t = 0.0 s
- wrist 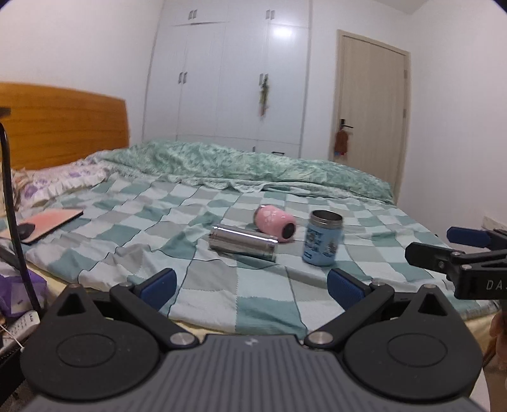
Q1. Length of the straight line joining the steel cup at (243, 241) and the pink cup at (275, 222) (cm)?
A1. 13.5

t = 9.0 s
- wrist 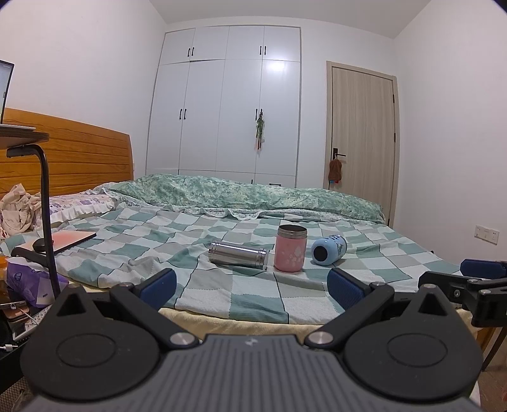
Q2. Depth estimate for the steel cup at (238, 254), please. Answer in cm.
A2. 58.6

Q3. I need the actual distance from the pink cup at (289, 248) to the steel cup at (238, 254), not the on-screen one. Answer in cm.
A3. 12.9

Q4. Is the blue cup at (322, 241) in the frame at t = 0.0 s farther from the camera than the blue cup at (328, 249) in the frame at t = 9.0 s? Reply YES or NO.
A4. NO.

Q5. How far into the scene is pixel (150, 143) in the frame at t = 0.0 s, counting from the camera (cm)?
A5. 136.1

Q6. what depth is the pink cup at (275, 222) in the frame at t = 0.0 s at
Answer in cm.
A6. 60.7

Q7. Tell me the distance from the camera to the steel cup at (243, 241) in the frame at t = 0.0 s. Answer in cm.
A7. 50.2

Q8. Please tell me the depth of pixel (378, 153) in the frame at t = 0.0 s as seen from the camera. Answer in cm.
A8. 219.4

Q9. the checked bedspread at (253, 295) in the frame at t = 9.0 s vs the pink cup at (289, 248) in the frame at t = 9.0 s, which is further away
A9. pink cup

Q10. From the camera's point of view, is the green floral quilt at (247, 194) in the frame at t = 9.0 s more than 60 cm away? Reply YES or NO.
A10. YES.

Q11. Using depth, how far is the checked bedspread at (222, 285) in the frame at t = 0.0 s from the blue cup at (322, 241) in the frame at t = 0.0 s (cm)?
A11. 22.9

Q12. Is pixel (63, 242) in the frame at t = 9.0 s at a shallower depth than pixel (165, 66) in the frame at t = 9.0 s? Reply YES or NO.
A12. YES.

